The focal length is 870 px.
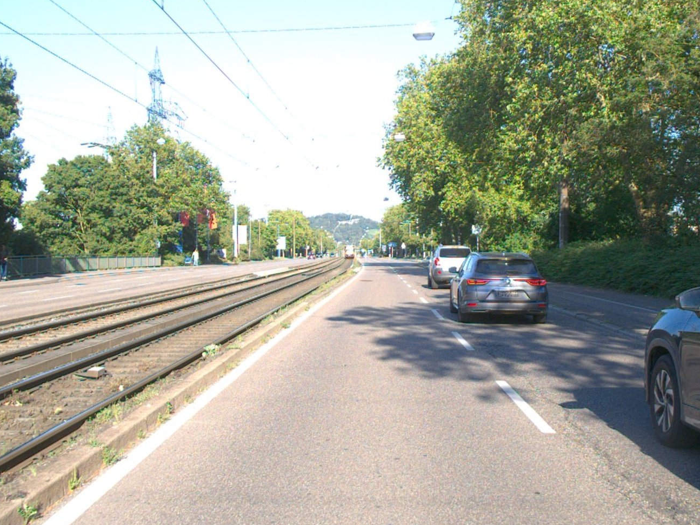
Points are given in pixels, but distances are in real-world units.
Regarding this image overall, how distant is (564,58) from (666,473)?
28789 mm

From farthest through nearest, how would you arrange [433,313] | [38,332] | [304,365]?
[433,313] → [38,332] → [304,365]

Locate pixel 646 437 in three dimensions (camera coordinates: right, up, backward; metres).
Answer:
(2.45, -1.37, -7.11)

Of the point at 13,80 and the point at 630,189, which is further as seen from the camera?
the point at 13,80

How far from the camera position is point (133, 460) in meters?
6.37

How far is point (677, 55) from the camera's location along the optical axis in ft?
84.6

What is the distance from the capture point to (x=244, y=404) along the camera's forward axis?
8718mm

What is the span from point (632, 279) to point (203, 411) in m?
22.6

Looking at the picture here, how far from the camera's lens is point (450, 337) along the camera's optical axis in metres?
15.0

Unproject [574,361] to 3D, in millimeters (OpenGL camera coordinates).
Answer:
(3084, -1301, -11831)

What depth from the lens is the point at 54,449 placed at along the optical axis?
791 cm

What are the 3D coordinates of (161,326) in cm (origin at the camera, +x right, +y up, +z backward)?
(-424, -138, -1997)

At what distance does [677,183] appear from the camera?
84.3 feet

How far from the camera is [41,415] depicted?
981 centimetres

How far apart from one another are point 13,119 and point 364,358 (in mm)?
42226

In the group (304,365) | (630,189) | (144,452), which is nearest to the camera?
(144,452)

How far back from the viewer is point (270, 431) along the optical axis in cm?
741

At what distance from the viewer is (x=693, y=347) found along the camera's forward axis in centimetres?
627

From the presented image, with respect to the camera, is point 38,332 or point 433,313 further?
point 433,313

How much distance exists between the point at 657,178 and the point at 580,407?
22428 mm

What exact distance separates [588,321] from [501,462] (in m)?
12.8

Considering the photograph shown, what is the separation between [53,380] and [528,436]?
7.36 m

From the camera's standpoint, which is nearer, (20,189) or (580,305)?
(580,305)
